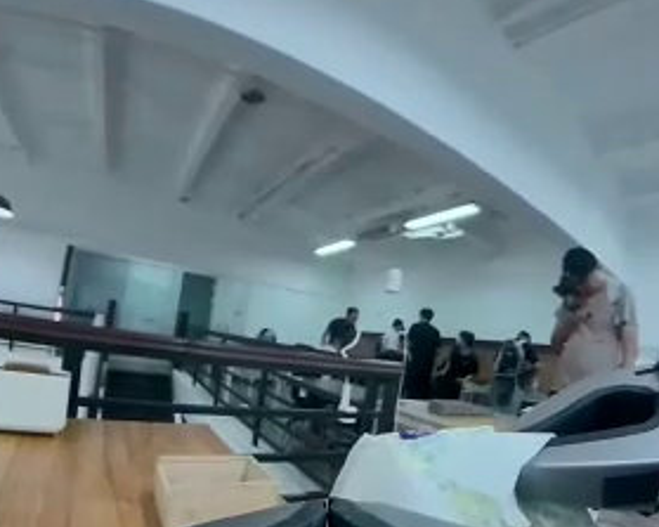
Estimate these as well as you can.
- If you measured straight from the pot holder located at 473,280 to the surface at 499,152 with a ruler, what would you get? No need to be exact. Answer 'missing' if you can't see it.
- missing
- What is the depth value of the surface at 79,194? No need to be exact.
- Approx. 5.3 m
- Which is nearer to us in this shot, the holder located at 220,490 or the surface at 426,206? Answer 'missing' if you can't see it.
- The holder located at 220,490
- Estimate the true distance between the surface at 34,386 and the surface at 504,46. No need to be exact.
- Approx. 3.3 m
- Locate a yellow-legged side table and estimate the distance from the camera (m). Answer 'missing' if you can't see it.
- missing
